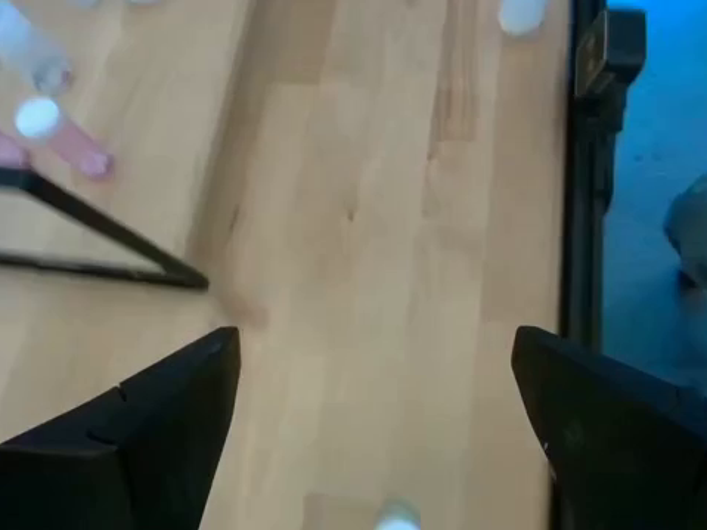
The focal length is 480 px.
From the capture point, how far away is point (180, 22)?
366 millimetres

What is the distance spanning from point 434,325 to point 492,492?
4.20 inches

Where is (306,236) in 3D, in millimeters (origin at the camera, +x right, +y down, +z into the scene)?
(-35, -21, 351)

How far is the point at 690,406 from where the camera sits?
0.069m

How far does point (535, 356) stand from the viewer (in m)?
0.096

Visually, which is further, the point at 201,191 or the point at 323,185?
the point at 323,185

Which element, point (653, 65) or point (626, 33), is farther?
point (653, 65)

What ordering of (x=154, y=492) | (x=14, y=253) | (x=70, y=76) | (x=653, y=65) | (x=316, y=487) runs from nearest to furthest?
(x=154, y=492)
(x=316, y=487)
(x=14, y=253)
(x=70, y=76)
(x=653, y=65)

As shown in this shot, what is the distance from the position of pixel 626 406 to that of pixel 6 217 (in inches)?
15.31

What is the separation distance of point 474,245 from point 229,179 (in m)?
0.192

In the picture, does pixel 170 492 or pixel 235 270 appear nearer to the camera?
pixel 170 492

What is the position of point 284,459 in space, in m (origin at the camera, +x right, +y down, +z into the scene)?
(-0.045, 0.126, 0.304)

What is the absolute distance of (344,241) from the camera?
0.347 metres

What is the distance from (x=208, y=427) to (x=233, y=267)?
0.270 meters

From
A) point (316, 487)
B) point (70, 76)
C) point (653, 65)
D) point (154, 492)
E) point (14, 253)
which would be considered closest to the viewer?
point (154, 492)

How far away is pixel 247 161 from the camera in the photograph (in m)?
0.374

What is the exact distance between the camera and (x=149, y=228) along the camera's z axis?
31.5cm

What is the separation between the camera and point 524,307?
323mm

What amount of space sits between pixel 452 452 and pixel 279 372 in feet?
0.401

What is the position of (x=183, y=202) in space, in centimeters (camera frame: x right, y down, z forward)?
(-11.5, -4.2, 31.9)

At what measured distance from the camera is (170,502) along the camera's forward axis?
2.81 inches

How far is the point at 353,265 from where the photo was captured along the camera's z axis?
341 mm

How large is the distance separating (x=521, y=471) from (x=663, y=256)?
42.01 inches
